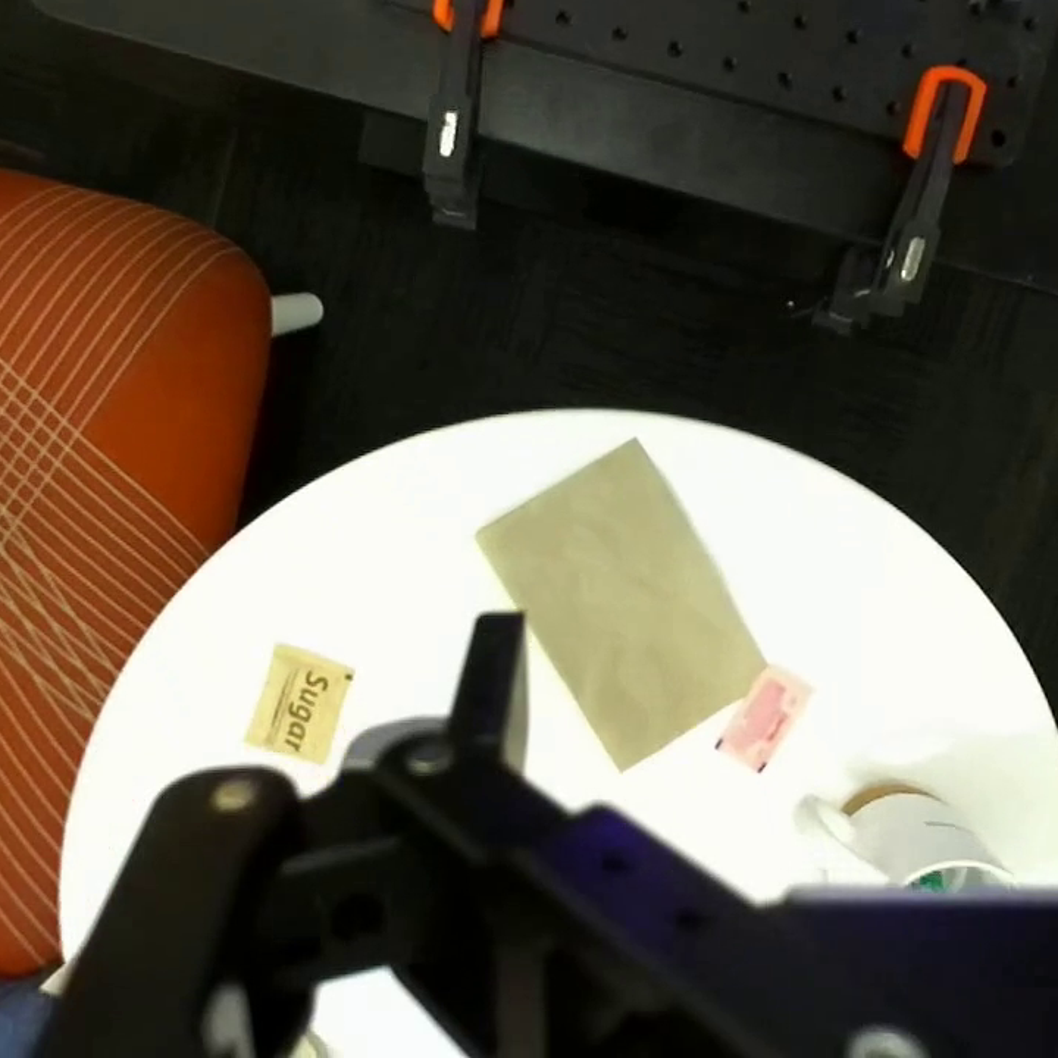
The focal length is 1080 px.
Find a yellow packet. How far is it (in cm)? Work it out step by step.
Pixel: (304, 688)
Opposite edges: (284, 752), (316, 656)
Size in the image = sqrt((316 - 284)**2 + (752 - 656)**2) = 101 px
True size ~ 5.9 cm
Depth = focal length * true size / size in the image = 1080 * 5.9 / 101 = 63.1 cm
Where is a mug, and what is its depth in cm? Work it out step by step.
Pixel: (892, 839)
Opposite edges: (797, 825), (984, 844)
Size in the image = sqrt((984 - 797)**2 + (844 - 825)**2) = 188 px
True size ~ 9.6 cm
Depth = focal length * true size / size in the image = 1080 * 9.6 / 188 = 55.1 cm
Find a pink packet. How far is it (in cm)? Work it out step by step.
Pixel: (761, 722)
Opposite edges: (736, 759), (792, 674)
Size in the image = sqrt((792 - 736)**2 + (759 - 674)**2) = 102 px
True size ~ 6.0 cm
Depth = focal length * true size / size in the image = 1080 * 6.0 / 102 = 63.5 cm
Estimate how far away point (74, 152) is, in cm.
125.8
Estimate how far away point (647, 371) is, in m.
1.343
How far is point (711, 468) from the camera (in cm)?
60.8
